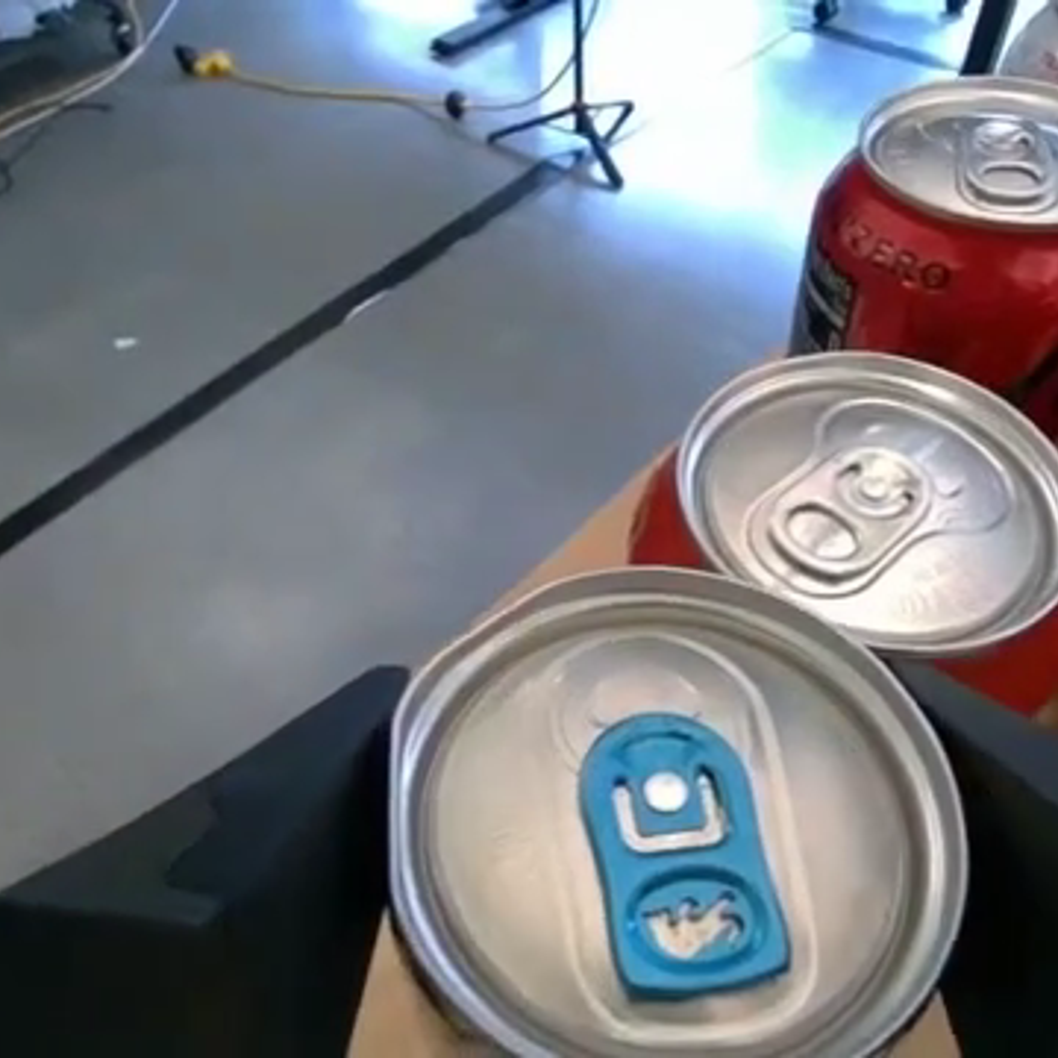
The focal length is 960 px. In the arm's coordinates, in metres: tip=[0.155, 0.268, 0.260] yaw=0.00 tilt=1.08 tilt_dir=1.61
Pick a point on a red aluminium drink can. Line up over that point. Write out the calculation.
Red aluminium drink can: at (859, 486)
Where the gripper would land: (614, 705)
Offset right in the image ≈ 0.035 m
Offset up in the image ≈ 0.033 m
Image right, in the arm's axes = (cos(yaw), sin(yaw)) = (cos(0.00), sin(0.00)) = (1.000, 0.000)
Image up, in the arm's axes = (-sin(yaw), cos(yaw)) = (0.000, 1.000)
Move = offset right × image right + offset up × image up = 0.035 × (1.000, 0.000) + 0.033 × (0.000, 1.000) = (0.035, 0.033) m
Goal = tip + move = (0.155, 0.268) + (0.035, 0.033) = (0.190, 0.301) m
Length of the move = √(0.035² + 0.033²) = 0.048 m
Lined up to begin with (within 0.02 m)? 0.048 ≥ 0.02, so no
